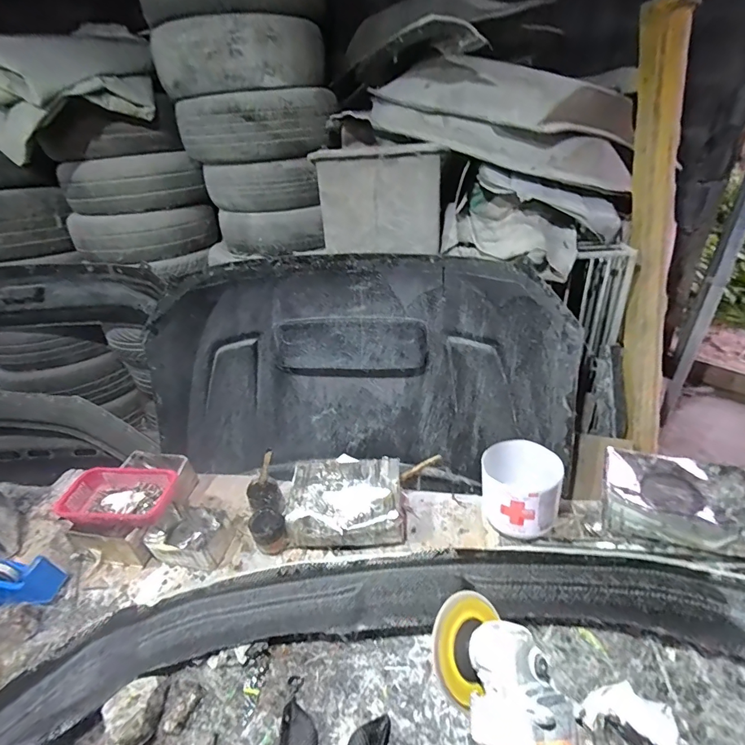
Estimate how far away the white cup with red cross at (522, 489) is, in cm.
84.5
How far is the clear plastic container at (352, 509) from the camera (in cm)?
89.6
